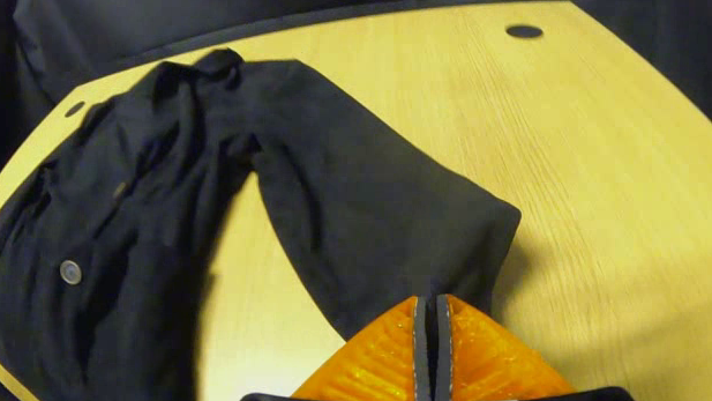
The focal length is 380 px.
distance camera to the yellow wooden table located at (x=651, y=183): 22 cm
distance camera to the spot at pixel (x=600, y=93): 31 cm
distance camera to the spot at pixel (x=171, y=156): 36 cm
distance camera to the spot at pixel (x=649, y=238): 20 cm
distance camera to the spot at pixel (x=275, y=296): 24 cm
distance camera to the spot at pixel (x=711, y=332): 14 cm
